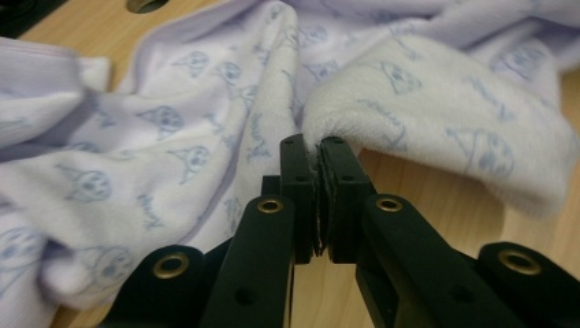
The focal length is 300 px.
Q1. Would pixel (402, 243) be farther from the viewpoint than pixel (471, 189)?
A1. No

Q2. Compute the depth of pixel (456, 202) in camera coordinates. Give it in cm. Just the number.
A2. 17.7

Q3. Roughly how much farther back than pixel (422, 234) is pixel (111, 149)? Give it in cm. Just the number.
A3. 13.4

